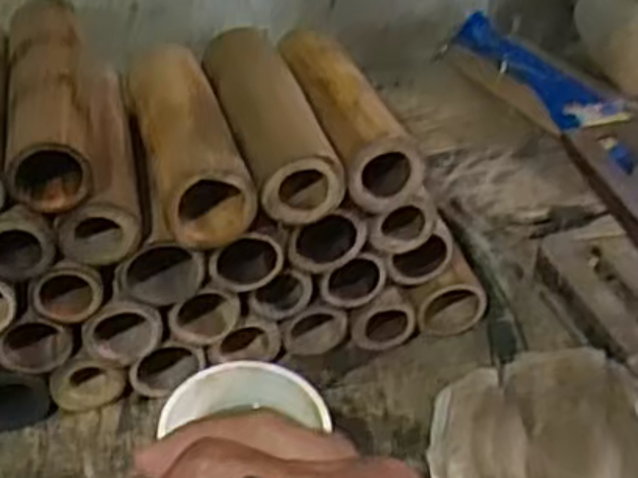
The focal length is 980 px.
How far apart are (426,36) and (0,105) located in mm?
621

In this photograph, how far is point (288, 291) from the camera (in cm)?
70.9

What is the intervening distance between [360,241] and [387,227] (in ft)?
0.09

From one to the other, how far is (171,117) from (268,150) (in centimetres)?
7.6

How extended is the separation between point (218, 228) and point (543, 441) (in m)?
0.26

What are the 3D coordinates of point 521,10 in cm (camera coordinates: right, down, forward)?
(21.1, -24.0, 104.7)

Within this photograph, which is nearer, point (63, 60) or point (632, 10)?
point (63, 60)

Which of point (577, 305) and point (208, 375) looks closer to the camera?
point (208, 375)

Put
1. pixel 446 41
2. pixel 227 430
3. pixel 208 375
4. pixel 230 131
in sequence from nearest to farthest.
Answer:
pixel 227 430 → pixel 208 375 → pixel 230 131 → pixel 446 41

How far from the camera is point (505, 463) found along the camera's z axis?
0.64 m

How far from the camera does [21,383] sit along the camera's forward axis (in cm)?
66.3

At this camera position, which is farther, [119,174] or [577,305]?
[577,305]

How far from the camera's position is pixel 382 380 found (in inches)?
28.34

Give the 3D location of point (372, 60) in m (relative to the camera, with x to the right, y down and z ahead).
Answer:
(0.058, -0.194, 1.071)

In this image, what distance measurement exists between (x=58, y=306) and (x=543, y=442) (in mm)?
329

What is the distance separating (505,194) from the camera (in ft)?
2.88

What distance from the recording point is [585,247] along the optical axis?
77.2cm

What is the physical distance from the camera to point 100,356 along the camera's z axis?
2.150ft

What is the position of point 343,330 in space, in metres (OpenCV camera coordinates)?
(0.018, 0.068, 0.727)

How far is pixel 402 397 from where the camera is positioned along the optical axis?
0.71 m

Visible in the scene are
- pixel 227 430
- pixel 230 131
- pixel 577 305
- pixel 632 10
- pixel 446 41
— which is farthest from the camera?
pixel 446 41

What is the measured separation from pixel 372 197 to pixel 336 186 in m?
0.04

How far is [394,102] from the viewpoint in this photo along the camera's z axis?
3.391 feet
